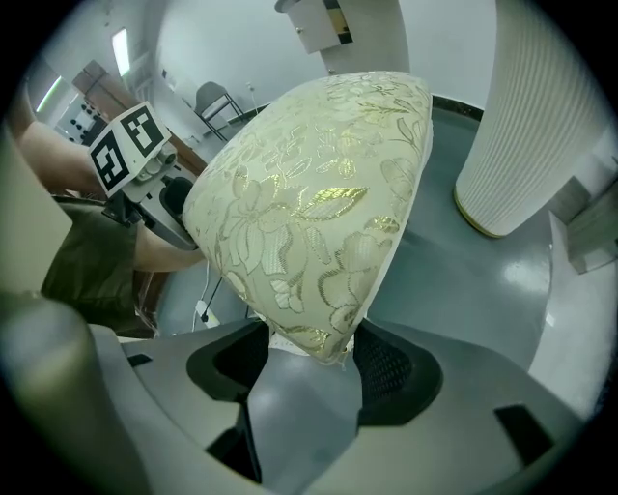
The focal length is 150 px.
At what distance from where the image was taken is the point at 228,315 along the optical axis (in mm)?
552
